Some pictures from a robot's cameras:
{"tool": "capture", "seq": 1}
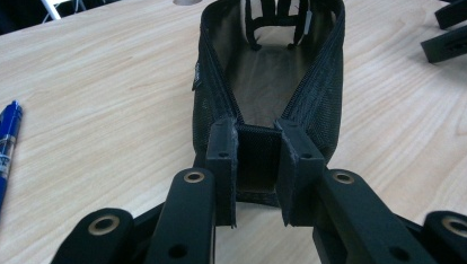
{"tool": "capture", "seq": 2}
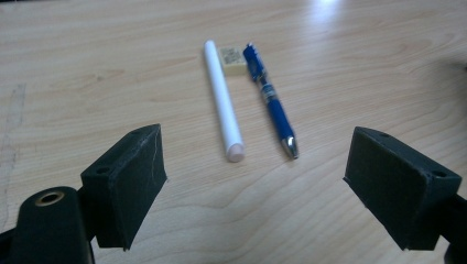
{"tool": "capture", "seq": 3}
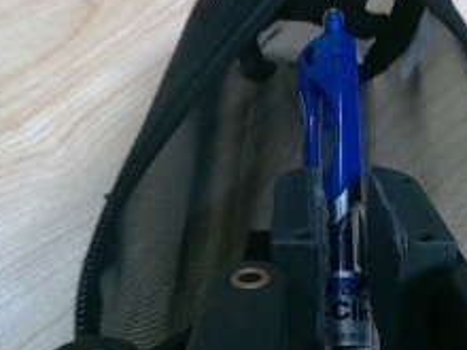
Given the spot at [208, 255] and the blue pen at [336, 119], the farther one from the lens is the spot at [208, 255].
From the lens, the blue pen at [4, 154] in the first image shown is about 7.2 inches away.
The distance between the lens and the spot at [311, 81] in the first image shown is 4.8 inches.
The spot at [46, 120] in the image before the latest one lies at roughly 7.2 inches from the camera.
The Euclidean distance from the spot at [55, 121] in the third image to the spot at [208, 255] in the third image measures 2.9 inches.
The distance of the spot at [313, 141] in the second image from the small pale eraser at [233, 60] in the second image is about 4.2 inches.
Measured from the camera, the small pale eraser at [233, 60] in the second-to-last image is 8.9 inches away.
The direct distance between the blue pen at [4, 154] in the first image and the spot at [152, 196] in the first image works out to 4.9 inches.
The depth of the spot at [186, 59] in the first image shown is 10.8 inches.
